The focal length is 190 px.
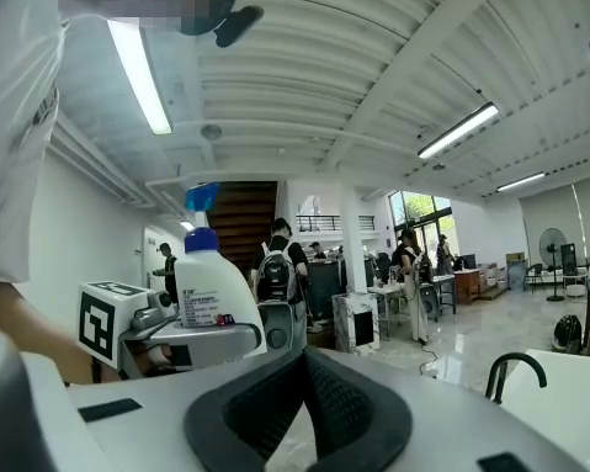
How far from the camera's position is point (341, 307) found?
2.21 meters

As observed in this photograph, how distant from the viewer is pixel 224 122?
1.62 metres

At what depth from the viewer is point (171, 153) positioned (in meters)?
2.18

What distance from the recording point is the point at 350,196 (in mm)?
2923

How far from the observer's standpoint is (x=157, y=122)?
1.29 metres

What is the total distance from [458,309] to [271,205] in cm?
446.9

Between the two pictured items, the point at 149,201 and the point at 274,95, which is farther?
the point at 149,201

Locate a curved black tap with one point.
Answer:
(516, 356)

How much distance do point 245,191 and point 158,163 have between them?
1.42 m

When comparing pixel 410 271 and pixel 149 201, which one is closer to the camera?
pixel 410 271

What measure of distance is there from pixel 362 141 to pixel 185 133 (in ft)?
7.46

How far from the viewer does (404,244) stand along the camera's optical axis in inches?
95.62

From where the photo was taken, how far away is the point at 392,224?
6316mm

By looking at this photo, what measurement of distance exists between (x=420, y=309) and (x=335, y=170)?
96.22 inches

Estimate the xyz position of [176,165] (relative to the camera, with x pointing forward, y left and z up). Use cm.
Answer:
(238.1, 168.4, 102.2)

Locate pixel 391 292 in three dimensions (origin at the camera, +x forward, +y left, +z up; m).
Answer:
(2.444, -1.408, -0.818)

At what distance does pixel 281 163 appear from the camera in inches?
105.37

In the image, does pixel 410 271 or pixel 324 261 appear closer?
pixel 410 271
